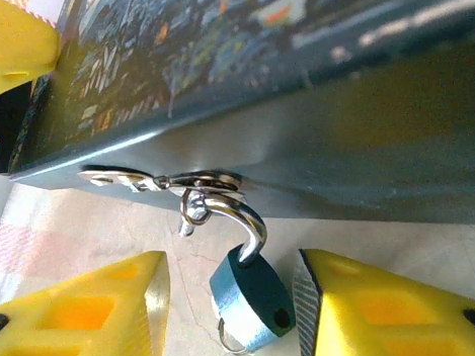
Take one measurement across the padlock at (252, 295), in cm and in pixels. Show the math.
Real size ~ 1.9 cm
Endpoints: (218, 313), (280, 281)
Apparent size = sqrt((280 - 218)**2 + (313 - 281)**2) = 70 px
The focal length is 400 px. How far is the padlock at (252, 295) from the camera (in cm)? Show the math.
Depth = focal length * real size / apparent size = 400 * 1.9 / 70 = 10.9 cm
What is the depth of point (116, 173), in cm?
7.5
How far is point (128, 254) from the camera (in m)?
0.215
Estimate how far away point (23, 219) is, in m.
0.467
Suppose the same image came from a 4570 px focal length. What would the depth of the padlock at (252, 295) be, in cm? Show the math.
Depth = focal length * real size / apparent size = 4570 * 1.9 / 70 = 124.0 cm
